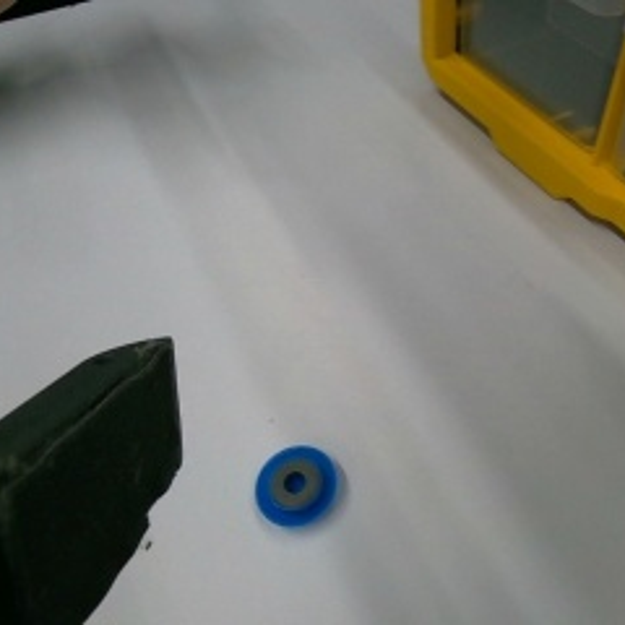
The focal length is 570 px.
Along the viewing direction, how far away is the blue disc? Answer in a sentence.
The blue disc is at a depth of 206 millimeters.
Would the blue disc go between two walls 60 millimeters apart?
yes
